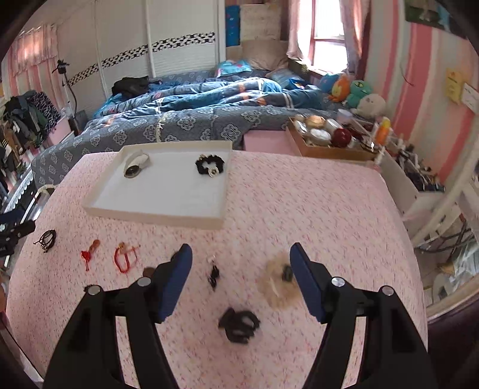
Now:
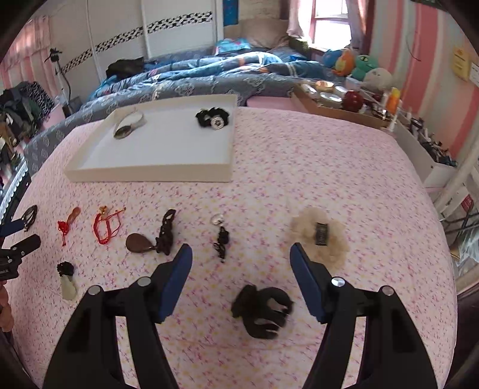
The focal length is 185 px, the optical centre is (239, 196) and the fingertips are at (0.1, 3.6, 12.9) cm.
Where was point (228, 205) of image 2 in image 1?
[219, 248]
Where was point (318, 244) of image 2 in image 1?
[284, 281]
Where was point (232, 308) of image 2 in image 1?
[219, 322]
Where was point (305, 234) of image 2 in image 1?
[275, 273]
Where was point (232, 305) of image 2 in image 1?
[219, 320]
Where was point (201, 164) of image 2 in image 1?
[199, 217]
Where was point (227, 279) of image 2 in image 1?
[217, 303]
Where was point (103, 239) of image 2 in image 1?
[123, 269]
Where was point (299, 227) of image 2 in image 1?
[272, 267]
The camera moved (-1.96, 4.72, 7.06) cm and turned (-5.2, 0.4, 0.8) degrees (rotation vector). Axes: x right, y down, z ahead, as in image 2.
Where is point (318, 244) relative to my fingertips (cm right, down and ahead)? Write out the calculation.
In image 1: (284, 281)
Lens distortion: significant, but it mostly cancels in the depth
Corrected for the turn = (284, 281) rotated by (5.2, -0.4, -0.8) degrees = (282, 261)
Disparity in x = 282 - 318 = -36 px
Pixels from centre = 282 - 239 = 43 px
Depth = (focal length * move right - pixels from centre * move ahead) / disparity = (185 * (-1.96) - 43 * 7.06) / (-36) = (-362.6 - 303.58) / (-36) = -666.18 / (-36) = 18.5 cm
Right of the camera: about 8.6 cm
Down from the camera: about 5.3 cm
From the fingertips = (right, down, depth) - fingertips = (8.6, 5.3, 18.5) - (0.1, 3.6, 12.9) = (8.5, 1.7, 5.6) cm
Between the fingers? no
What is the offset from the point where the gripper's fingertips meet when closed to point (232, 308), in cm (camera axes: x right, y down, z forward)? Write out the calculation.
In image 1: (219, 322)
Lens distortion: too large to triangulate
Depth by eye: about 14.7 cm
Right of the camera: about -0.6 cm
Down from the camera: about 10.3 cm
From the fingertips = (right, down, depth) - fingertips = (-0.6, 10.3, 14.7) - (0.1, 3.6, 12.9) = (-0.7, 6.7, 1.8) cm
Between the fingers? no
